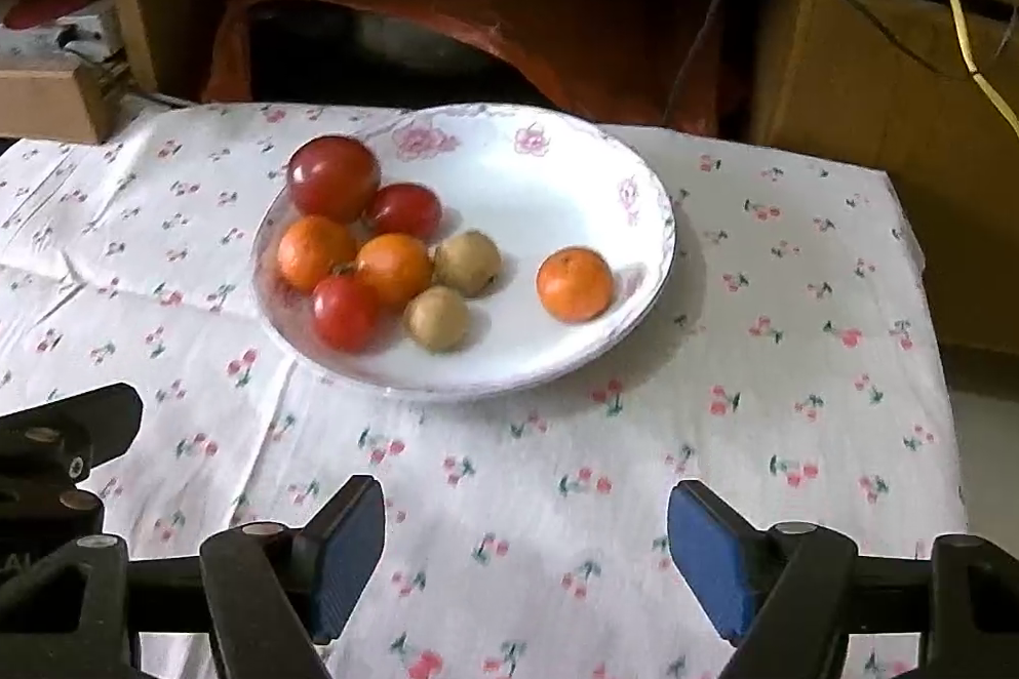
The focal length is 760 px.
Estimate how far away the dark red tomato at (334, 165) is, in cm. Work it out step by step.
Actual span ≈ 3.7 cm
Edges: (323, 216), (341, 137)
Span in pixels = sqrt((341 - 323)^2 + (216 - 137)^2) = 81 px
Distance = focal length * actual span / span in pixels = 760 * 3.7 / 81 = 34.7 cm
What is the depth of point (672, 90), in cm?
51.9
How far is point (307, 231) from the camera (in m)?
0.310
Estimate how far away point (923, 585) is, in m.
0.079
